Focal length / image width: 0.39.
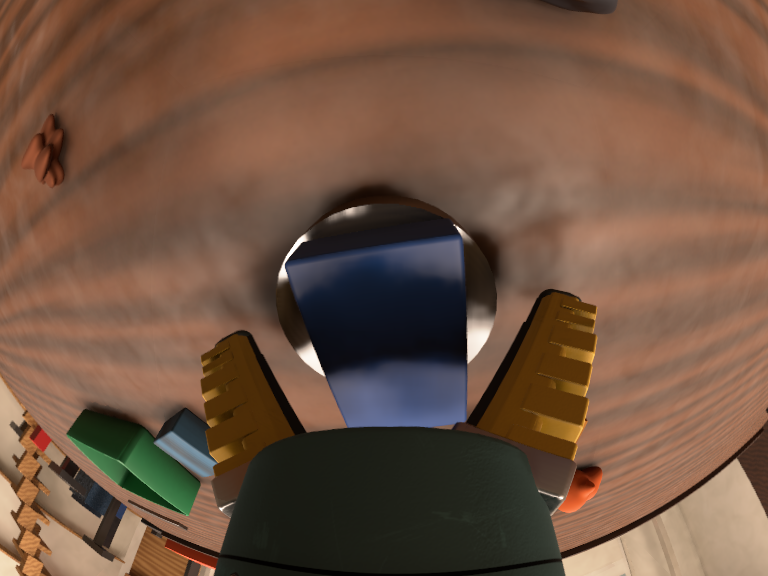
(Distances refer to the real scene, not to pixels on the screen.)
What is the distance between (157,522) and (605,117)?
1571 mm

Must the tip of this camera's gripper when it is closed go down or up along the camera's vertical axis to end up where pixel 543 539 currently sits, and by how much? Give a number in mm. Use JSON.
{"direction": "down", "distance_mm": 16}

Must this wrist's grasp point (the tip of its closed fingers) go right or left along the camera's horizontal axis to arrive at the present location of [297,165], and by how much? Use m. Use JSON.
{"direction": "left", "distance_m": 0.039}

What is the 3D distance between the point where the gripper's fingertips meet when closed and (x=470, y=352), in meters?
0.04

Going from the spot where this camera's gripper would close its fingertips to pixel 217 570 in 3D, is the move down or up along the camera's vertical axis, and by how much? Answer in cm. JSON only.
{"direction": "down", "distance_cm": 2.3}

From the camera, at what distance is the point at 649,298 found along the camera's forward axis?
5.22 inches

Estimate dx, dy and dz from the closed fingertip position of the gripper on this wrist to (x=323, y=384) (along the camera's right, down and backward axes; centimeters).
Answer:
(-4.0, 3.5, -5.0)

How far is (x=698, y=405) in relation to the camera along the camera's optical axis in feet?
0.66

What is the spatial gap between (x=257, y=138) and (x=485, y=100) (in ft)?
0.30

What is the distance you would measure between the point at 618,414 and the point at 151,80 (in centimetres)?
39.6

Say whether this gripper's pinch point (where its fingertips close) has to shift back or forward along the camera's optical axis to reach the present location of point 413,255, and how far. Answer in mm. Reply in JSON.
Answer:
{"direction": "back", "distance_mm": 30}

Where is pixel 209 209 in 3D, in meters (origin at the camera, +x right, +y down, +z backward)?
(-0.081, -0.036, -0.118)

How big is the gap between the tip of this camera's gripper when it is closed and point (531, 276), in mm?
73

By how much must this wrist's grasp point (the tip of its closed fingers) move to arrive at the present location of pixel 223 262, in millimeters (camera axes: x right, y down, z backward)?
(-83, -35, -14)

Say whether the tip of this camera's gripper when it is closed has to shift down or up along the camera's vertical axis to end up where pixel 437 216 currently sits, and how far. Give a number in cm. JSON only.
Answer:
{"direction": "up", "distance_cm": 4.8}

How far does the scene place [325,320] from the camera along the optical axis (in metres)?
0.10

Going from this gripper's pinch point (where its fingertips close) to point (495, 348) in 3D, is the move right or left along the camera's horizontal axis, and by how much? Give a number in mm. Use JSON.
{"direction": "right", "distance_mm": 56}

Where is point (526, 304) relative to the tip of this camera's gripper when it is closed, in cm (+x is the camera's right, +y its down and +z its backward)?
(6.8, -1.4, -2.1)

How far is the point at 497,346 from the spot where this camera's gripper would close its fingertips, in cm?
6.7

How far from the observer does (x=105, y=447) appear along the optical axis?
7.25 inches
